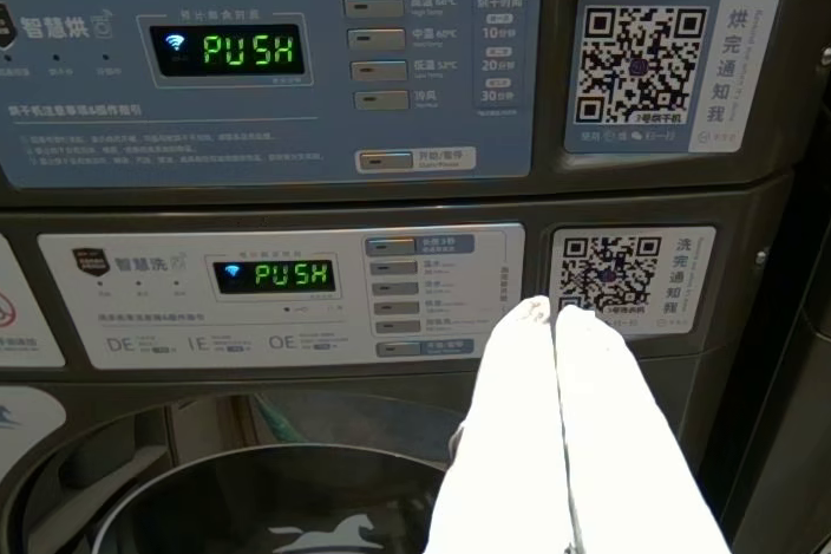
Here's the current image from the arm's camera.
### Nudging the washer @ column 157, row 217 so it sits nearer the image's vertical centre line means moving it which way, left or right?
right

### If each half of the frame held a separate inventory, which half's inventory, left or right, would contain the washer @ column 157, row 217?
left

